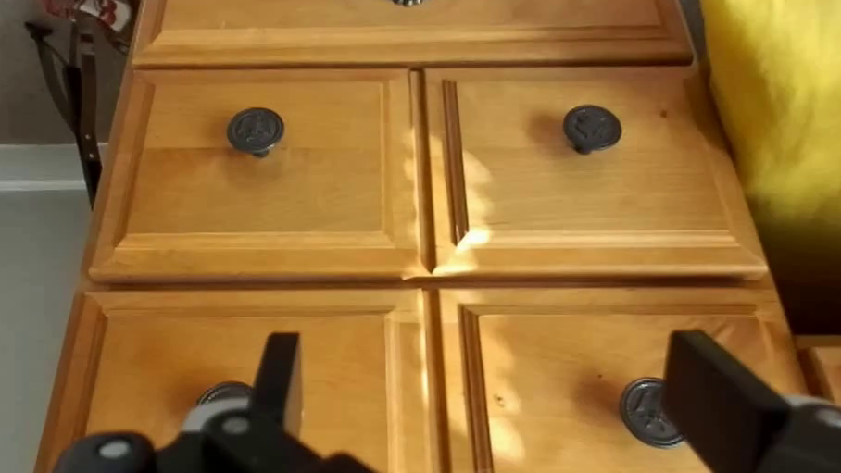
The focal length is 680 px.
### Nudging the round dark knob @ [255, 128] so it sits nearer the image's vertical centre line means moving it which way, left or right?
right

### From one position equally far from both, which of the round dark knob or the inner top-row drawer @ [300, 174] would still fit entirely in the frame at a tighter zoom?
the round dark knob

### Would the round dark knob overhang the gripper less than the inner top-row drawer @ [300, 174] does?
yes

